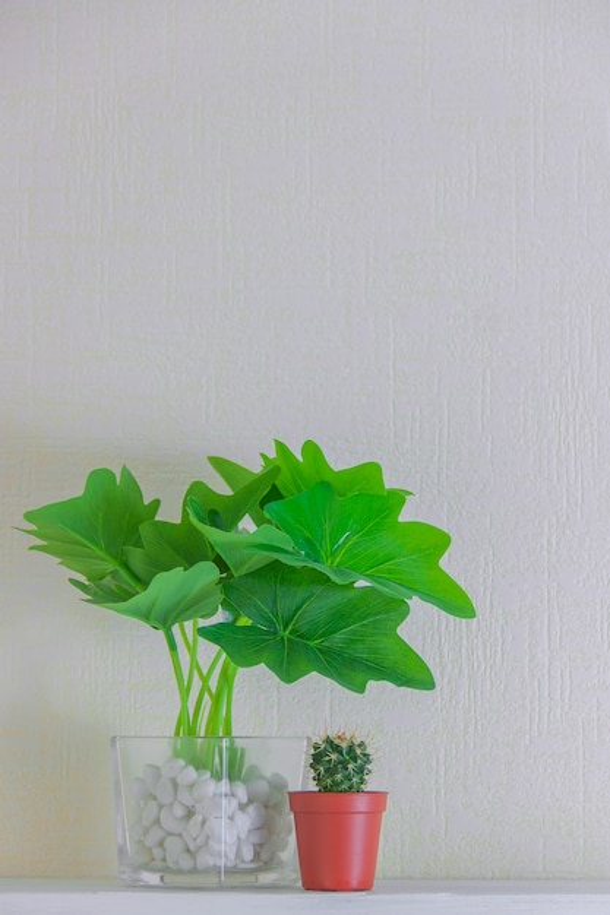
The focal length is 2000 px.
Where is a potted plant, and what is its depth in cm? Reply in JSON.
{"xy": [256, 578], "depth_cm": 116.8}
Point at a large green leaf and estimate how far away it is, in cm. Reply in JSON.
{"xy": [316, 630], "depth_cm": 117.2}
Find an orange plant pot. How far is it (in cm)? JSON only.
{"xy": [338, 838], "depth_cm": 114.2}
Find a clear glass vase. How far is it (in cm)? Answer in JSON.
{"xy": [206, 810], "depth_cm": 115.3}
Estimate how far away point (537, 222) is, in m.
1.325
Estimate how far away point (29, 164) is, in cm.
133.6
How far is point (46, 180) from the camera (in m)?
1.334
